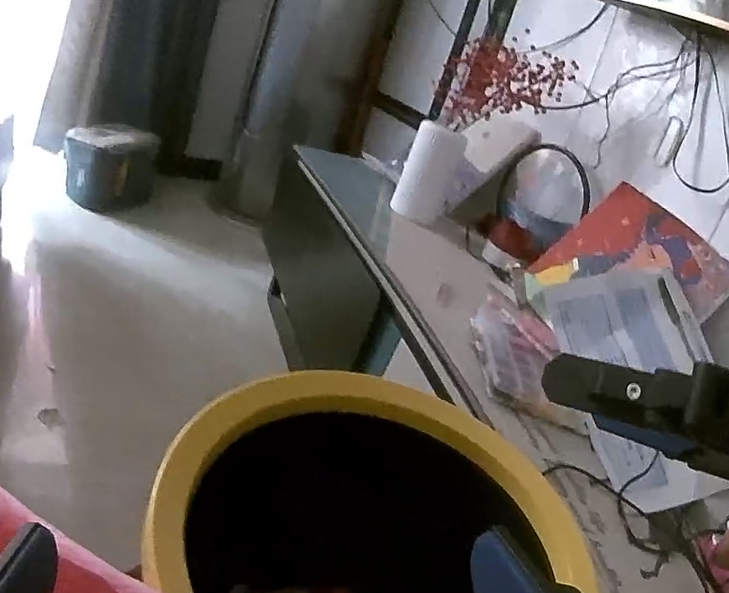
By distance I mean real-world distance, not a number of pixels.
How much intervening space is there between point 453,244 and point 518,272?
150mm

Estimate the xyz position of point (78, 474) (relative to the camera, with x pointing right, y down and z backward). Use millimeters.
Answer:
(-492, 299, -751)

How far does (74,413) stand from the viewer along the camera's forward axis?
859 mm

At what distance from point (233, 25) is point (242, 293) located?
1.095 meters

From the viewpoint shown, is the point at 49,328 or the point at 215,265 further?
the point at 215,265

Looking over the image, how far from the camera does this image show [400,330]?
0.720 m

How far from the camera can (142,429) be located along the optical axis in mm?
895

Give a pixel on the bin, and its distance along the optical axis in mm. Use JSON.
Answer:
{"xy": [357, 391], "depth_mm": 356}

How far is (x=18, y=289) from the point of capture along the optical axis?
110.0 centimetres

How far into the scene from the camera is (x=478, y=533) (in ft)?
1.159

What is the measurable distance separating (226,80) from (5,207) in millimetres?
956

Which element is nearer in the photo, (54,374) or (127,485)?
(127,485)

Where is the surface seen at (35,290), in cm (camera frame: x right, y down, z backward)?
(-82.7, -4.4, -112.3)

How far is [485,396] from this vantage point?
0.564 meters

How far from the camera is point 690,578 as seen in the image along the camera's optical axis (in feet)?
1.393

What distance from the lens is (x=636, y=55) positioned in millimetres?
820

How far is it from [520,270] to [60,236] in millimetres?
1303

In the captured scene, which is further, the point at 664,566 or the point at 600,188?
the point at 600,188
